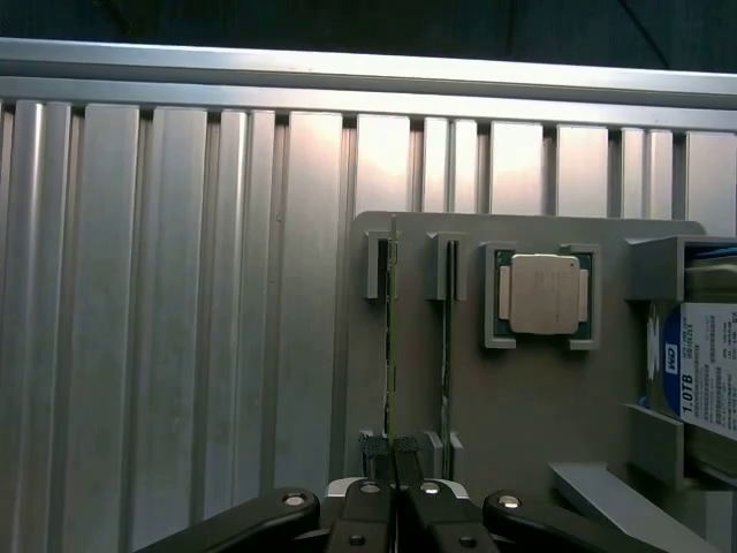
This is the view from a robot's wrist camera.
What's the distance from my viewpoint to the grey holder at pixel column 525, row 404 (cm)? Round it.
~26cm
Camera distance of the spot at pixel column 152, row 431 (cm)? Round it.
~26cm
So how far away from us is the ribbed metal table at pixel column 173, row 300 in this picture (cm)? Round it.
~26cm
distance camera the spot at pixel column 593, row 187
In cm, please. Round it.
~27cm
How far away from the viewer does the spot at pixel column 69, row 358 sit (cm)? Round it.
~26cm
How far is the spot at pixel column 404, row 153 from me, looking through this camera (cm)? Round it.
~27cm
